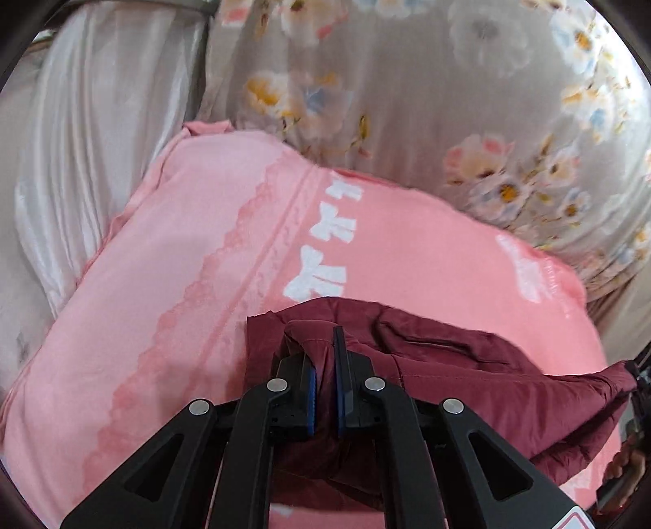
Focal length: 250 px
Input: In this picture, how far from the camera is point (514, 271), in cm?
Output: 57.7 cm
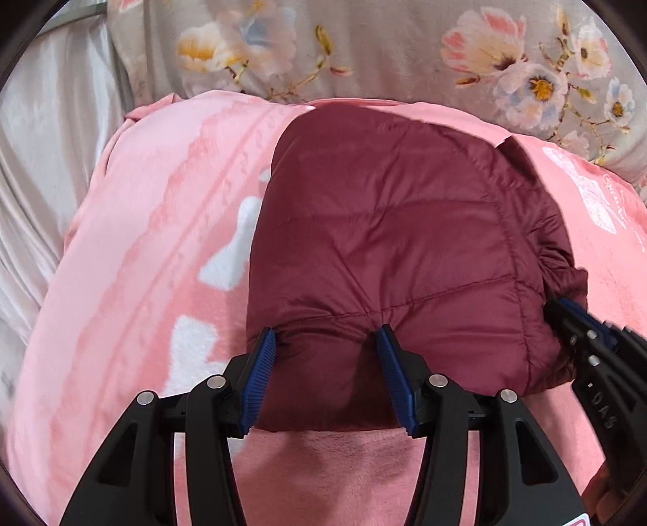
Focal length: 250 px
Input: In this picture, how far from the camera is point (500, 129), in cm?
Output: 39.2 cm
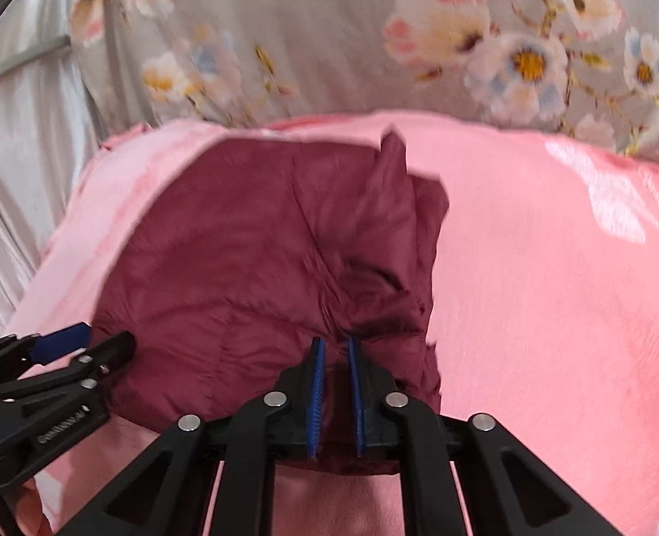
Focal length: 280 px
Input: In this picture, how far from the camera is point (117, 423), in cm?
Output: 15.0 cm
